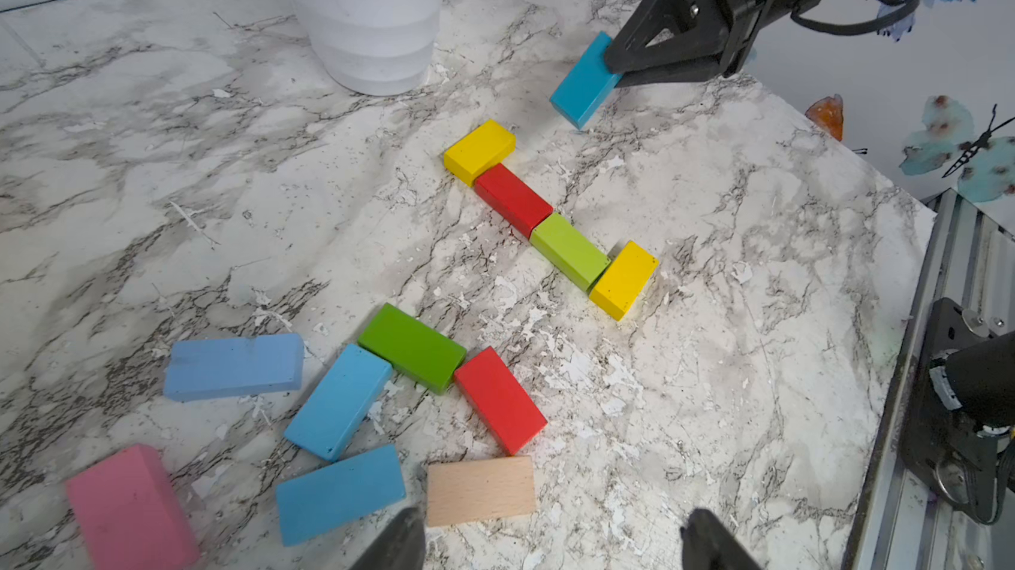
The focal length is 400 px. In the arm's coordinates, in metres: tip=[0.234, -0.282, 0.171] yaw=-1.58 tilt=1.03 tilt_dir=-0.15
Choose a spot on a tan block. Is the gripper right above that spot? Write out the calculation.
Tan block: pixel (481, 490)
Where the gripper would land: (484, 543)
Error right in the image ≈ -0.005 m
Error up in the image ≈ 0.023 m
Image right, in the arm's axes = (cos(yaw), sin(yaw)) = (cos(-1.58), sin(-1.58)) = (-0.009, -1.000)
Image up, in the arm's axes = (-sin(yaw), cos(yaw)) = (1.000, -0.009)
Move = error right * image right + error up * image up = -0.005 * (-0.009, -1.000) + 0.023 * (1.000, -0.009) = (0.023, 0.005) m
Goal = tip + move = (0.234, -0.282) + (0.023, 0.005) = (0.257, -0.277) m
Distance to move = sqrt(0.023^2 + 0.005^2) = 0.024 m
Lined up (within 0.02 m)? 0.024 >= 0.02, so no
